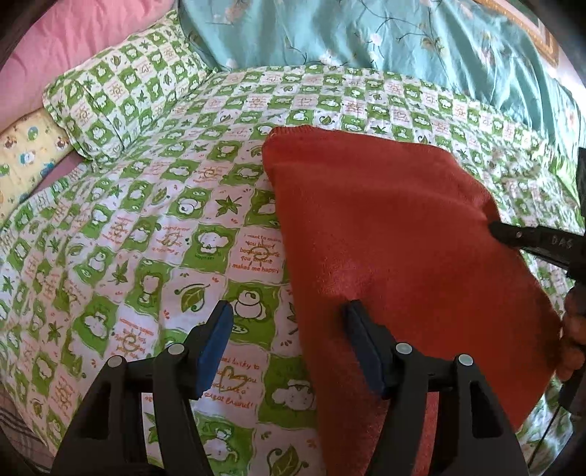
I need to know which of pixel column 288, row 318 and pixel column 421, row 289 is farther from the camera.
[A] pixel column 421, row 289
[B] pixel column 288, row 318
B
Quick one: depth of pixel column 123, row 188?
[A] 16 in
[B] 8 in
B
I want to know how far pixel column 369, row 258 is from the camera.
[A] 37 in
[B] 5 in
[C] 10 in
[D] 19 in
B
Could you estimate how far pixel column 97, row 191 is from the camera?
[A] 26 in
[B] 15 in
[C] 46 in
[D] 8 in
D
Determine whether pixel column 442, row 104 is located at a distance greater than 6 in from the camera.
[A] Yes
[B] No
A
